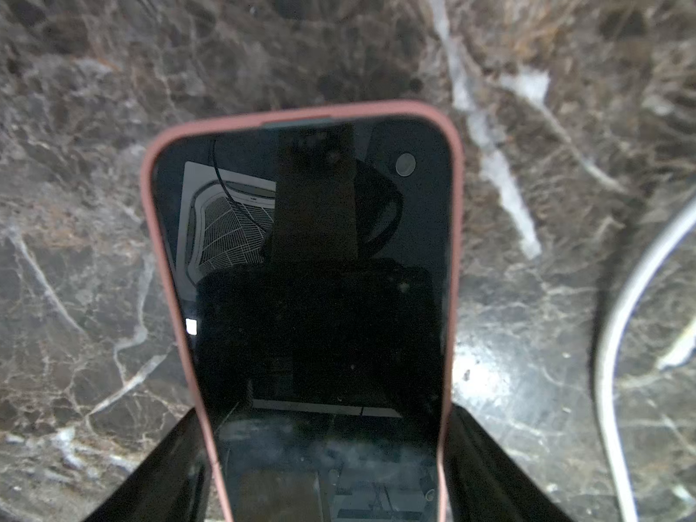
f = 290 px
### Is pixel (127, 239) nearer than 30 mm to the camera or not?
No

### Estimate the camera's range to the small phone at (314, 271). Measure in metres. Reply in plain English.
Seen from the camera, the small phone at (314, 271) lies at a depth of 0.084 m.

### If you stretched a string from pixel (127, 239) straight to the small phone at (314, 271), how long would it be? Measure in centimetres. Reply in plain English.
As the crow flies, pixel (127, 239) to the small phone at (314, 271) is 6.0 cm.

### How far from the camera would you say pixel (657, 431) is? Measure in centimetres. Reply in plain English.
The camera sees pixel (657, 431) at a depth of 10.4 cm.

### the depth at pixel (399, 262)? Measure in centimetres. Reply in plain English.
Looking through the camera, pixel (399, 262) is about 8.4 cm away.

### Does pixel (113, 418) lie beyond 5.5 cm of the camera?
Yes

